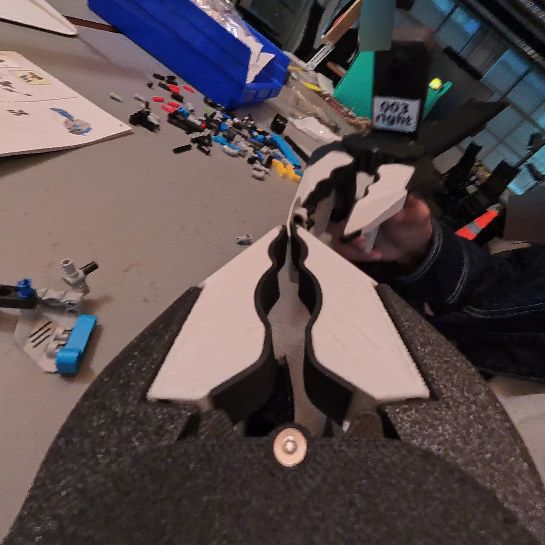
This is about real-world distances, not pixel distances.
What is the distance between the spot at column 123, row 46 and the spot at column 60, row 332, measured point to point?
48.2 centimeters
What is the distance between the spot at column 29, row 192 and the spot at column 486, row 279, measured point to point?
43.2 centimeters
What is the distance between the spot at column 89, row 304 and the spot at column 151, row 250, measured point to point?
6.0 centimeters
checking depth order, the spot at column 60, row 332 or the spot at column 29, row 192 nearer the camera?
the spot at column 60, row 332
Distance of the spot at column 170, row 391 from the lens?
6.8 centimeters
